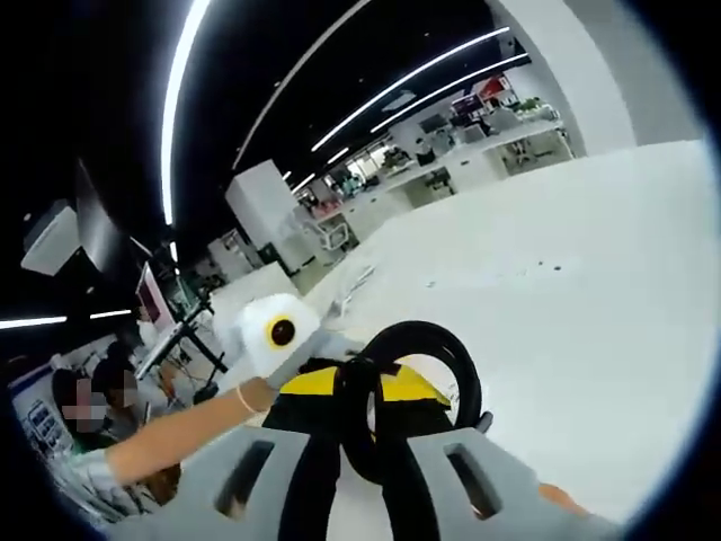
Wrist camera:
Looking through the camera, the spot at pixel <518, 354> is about 0.204 metres away.
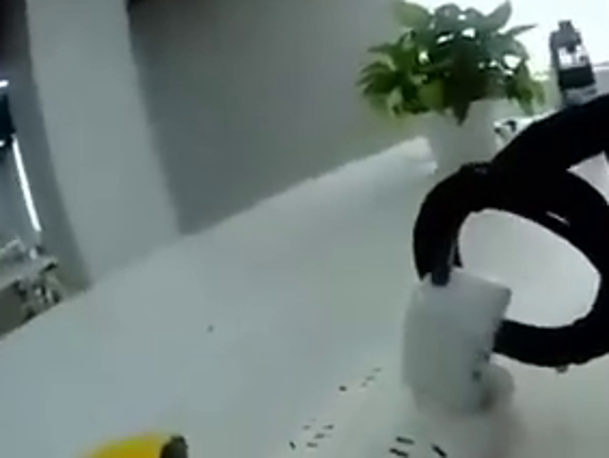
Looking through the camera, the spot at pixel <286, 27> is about 2.652 metres away.
